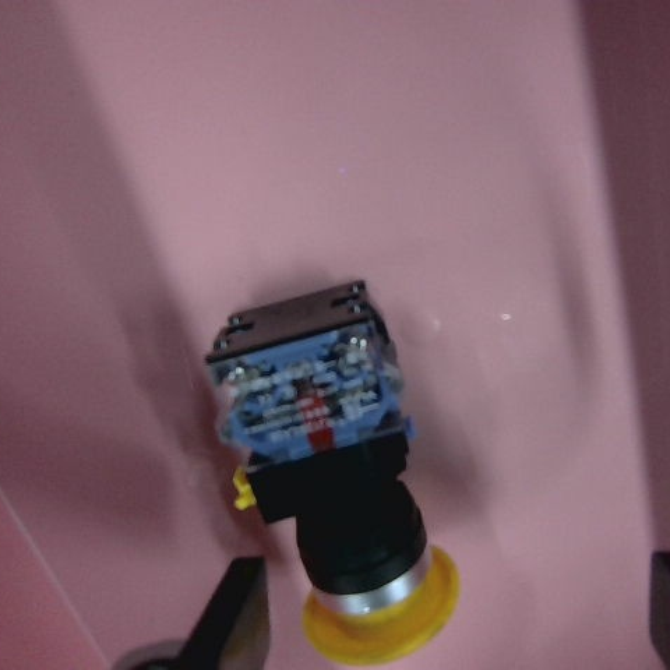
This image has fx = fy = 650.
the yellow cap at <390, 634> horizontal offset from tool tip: 15mm to the left
